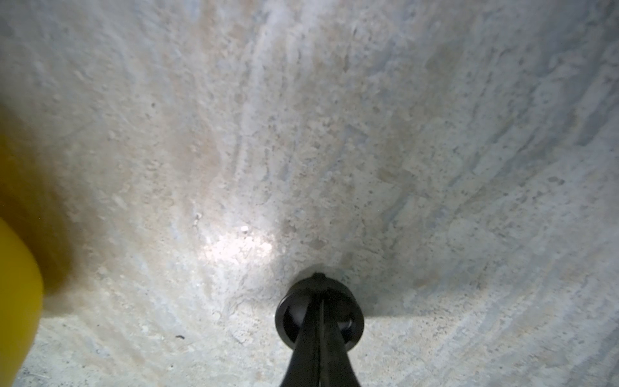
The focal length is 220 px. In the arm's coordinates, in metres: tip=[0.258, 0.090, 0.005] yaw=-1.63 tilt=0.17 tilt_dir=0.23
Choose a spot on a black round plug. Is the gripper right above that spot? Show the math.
Black round plug: at (288, 318)
Going straight down, the gripper lands at: (316, 308)
Gap right in the picture ≈ -0.012 m
Gap up in the picture ≈ -0.002 m
Picture right, in the arm's axes = (cos(yaw), sin(yaw)) = (cos(-1.63), sin(-1.63)) = (-0.059, -0.998)
Picture up, in the arm's axes = (-sin(yaw), cos(yaw)) = (0.998, -0.059)
Move = gap right × picture right + gap up × picture up = -0.012 × (-0.059, -0.998) + (-0.002) × (0.998, -0.059) = (-0.001, 0.012) m
New position = tip + move = (0.258, 0.090) + (-0.001, 0.012) = (0.257, 0.102) m
Length of the move = √((-0.001)² + 0.012²) = 0.012 m
Lined up (within 0.02 m)? 0.012 < 0.02, so yes
